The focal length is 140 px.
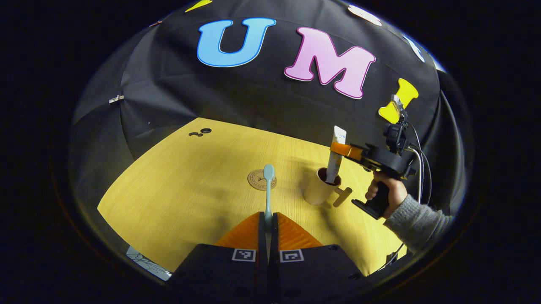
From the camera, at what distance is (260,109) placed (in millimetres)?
593

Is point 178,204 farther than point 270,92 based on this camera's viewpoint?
No

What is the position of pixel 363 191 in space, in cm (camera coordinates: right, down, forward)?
(38.9, 16.9, 44.2)

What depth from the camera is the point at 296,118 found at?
59.9 centimetres

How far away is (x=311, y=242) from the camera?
0.074m

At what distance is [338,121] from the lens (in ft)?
1.834

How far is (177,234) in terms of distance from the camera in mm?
199

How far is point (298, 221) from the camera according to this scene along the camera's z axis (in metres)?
0.295

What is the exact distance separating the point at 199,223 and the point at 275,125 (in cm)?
56.3

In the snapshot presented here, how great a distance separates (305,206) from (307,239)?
0.282 metres

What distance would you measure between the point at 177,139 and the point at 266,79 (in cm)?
47.5

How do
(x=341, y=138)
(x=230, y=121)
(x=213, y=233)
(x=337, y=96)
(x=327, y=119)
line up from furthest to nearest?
(x=230, y=121)
(x=327, y=119)
(x=337, y=96)
(x=341, y=138)
(x=213, y=233)

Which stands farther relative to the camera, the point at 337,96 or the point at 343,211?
the point at 337,96

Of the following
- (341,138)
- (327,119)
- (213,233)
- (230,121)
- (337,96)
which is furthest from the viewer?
(230,121)

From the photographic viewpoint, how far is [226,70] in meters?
0.448

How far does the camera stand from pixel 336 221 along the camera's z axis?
303mm

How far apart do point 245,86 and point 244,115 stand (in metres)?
0.172

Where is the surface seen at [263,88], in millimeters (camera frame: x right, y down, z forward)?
(-24, -319, 508)

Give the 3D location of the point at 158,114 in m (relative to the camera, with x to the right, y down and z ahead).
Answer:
(-0.607, -0.257, 0.522)

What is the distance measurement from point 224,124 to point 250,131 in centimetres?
16.5

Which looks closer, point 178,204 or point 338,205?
point 178,204

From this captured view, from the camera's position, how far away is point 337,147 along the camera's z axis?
11.77 inches

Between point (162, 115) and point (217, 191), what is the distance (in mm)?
612
